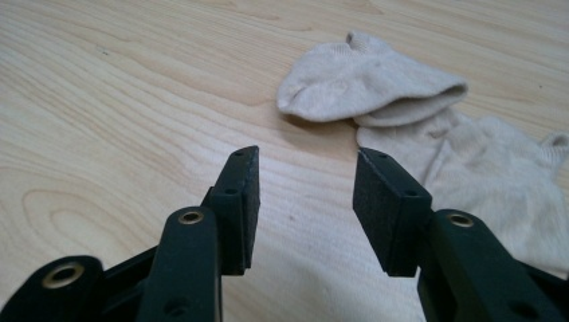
**So how far away from us is the sock at (352, 79) in this picture?
(a) 18 cm (b) 8 cm (c) 4 cm**
a

**How much jaw opening does the sock at (352, 79) require?
(a) 42 cm (b) 11 cm (c) 21 cm (d) 83 cm**
b

